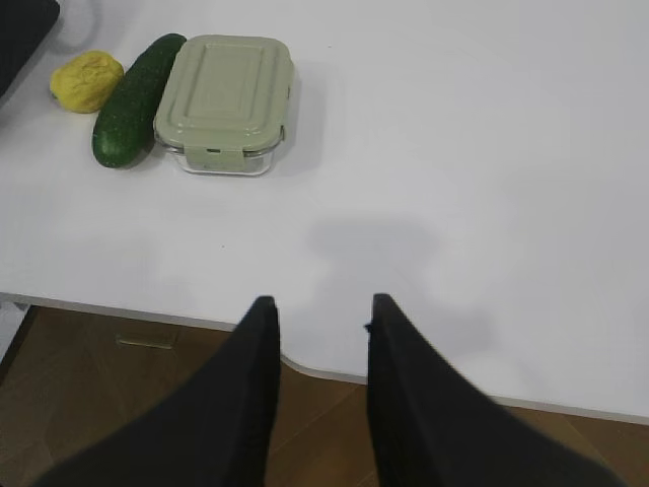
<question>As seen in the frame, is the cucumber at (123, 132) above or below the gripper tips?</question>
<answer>above</answer>
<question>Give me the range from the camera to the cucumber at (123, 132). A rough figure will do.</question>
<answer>43 cm</answer>
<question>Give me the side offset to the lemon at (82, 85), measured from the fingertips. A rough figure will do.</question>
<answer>22 cm left</answer>
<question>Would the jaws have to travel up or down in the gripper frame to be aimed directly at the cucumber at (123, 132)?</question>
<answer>down</answer>
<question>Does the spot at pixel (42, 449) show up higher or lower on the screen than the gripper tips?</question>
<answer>lower</answer>
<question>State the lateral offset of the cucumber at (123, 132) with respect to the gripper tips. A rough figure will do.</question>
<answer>17 cm left</answer>
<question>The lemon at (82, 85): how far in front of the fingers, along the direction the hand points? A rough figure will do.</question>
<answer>39 cm</answer>
